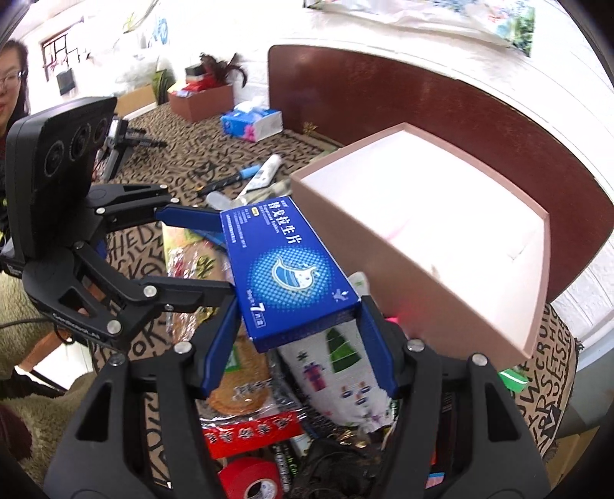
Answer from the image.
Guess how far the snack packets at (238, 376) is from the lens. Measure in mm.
158 millimetres.
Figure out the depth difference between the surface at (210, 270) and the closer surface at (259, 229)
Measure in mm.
96 millimetres.
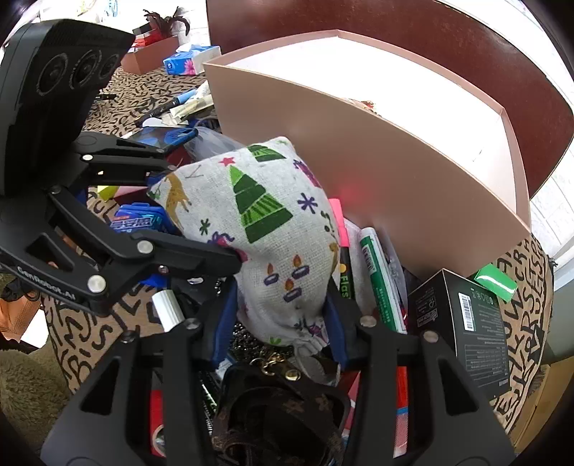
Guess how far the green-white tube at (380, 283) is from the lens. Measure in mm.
136 millimetres.
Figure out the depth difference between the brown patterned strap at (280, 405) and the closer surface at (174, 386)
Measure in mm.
33 millimetres.
